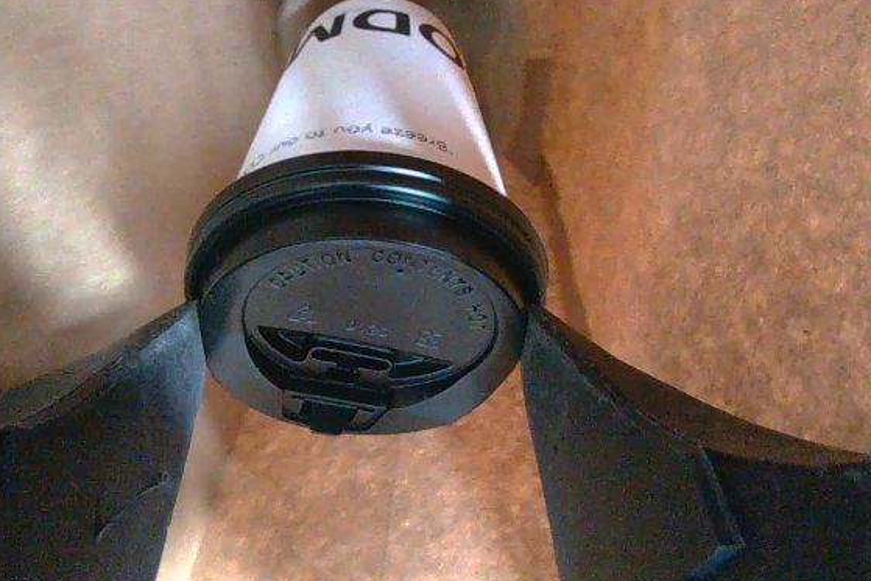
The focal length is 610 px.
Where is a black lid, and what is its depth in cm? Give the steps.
Position in the image: (363, 282)
Endpoints: (187, 292), (543, 292)
Size in the image = 543 - 187 = 356 px
Physical size: about 8.1 cm
Distance = focal length * physical size / size in the image = 610 * 8.1 / 356 = 13.9 cm
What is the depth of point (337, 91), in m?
0.155
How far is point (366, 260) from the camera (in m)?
0.123
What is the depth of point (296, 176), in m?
0.124
